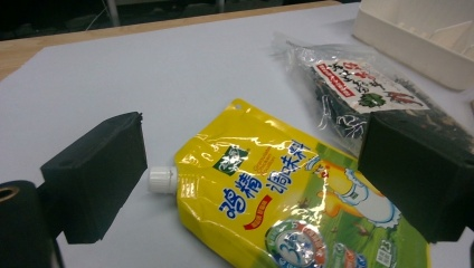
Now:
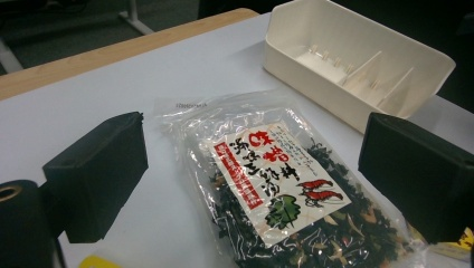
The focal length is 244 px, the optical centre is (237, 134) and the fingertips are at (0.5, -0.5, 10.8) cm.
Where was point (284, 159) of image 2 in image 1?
[372, 78]
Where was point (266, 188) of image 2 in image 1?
[358, 88]
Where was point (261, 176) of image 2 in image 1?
[353, 83]
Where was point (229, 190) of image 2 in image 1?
[328, 87]
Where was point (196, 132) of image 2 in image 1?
[303, 56]
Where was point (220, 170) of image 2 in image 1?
[321, 76]
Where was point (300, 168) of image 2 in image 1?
[385, 84]
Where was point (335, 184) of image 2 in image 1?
[416, 98]
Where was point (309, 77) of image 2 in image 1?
[395, 35]
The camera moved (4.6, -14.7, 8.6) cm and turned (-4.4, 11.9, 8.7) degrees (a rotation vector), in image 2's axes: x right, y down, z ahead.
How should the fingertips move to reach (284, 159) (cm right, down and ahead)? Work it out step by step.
In image 1: (372, 78)
Lens distortion: small
With the camera's turn undone = (372, 78) rotated by (4.4, -11.9, -8.7) degrees = (304, 48)
Disparity in y = 48 - 159 = -111 px
Pixels from centre = 48 - 134 = -86 px
Depth = (focal length * move down - pixels from centre * move ahead) / disparity = (244 * (-14.7) - (-86) * 8.6) / (-111) = (-3586.8 - (-739.6)) / (-111) = -2847.2 / (-111) = 25.7 cm
Right of the camera = (x - centre x) * depth / focal length = (284 - 237) * 25.7 / 244 = 5.0 cm
Down from the camera = (y - centre y) * depth / focal length = (159 - 134) * 25.7 / 244 = 2.6 cm
Offset = (right, down, depth) - fingertips = (5.0, 2.6, 25.7) - (0.5, -0.5, 10.8) = (4.5, 3.1, 14.9) cm
Is that point where the fingertips would close? no
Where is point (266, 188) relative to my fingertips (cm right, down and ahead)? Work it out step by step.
In image 1: (358, 88)
Lens distortion: small
With the camera's turn undone = (358, 88) rotated by (4.4, -11.9, -8.7) degrees = (293, 59)
Disparity in y = 59 - 188 = -129 px
Pixels from centre = 59 - 134 = -75 px
Depth = (focal length * move down - pixels from centre * move ahead) / disparity = (244 * (-14.7) - (-75) * 8.6) / (-129) = (-3586.8 - (-645)) / (-129) = -2941.8 / (-129) = 22.8 cm
Right of the camera = (x - centre x) * depth / focal length = (266 - 237) * 22.8 / 244 = 2.7 cm
Down from the camera = (y - centre y) * depth / focal length = (188 - 134) * 22.8 / 244 = 5.0 cm
Offset = (right, down, depth) - fingertips = (2.7, 5.0, 22.8) - (0.5, -0.5, 10.8) = (2.2, 5.5, 12.0) cm
Is that point where the fingertips would close? no
